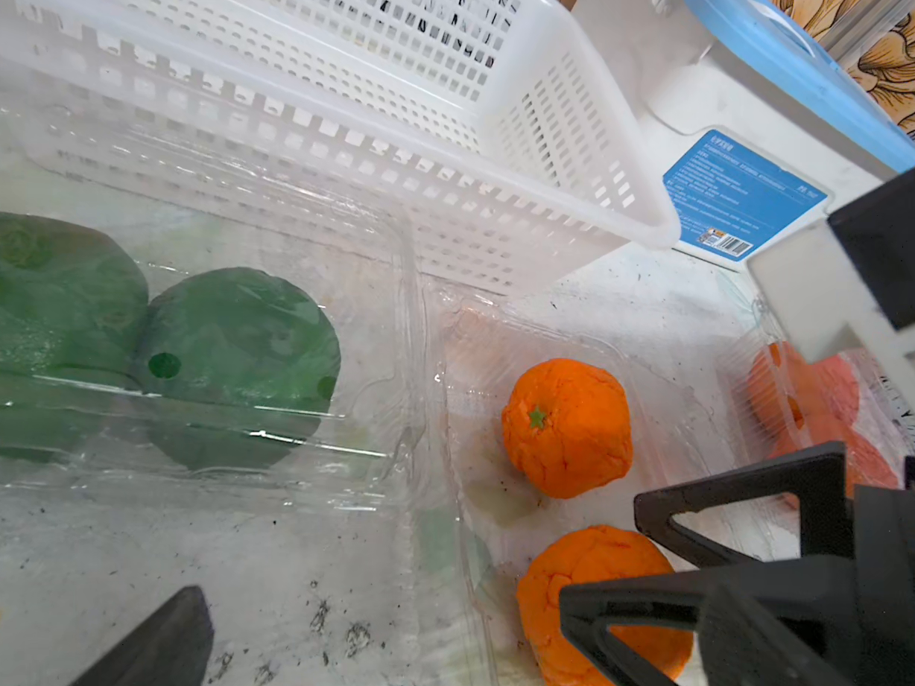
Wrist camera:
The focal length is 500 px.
From the fingertips, how far forward (along the gripper axis) is the container seen at 28,153?
(A) 0.16 metres
(B) 0.11 metres
(A)
Going 0.2 metres along the direction the fingers point: short of the white perforated basket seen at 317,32 still?
(A) Yes
(B) No
(A)
Work out how far left or right the container seen at 28,153 is from the claw.
(A) right by 0.19 metres
(B) left by 0.19 metres
(B)
Before grasping the white perforated basket, does the gripper need to go left?
(A) Yes
(B) No
(A)
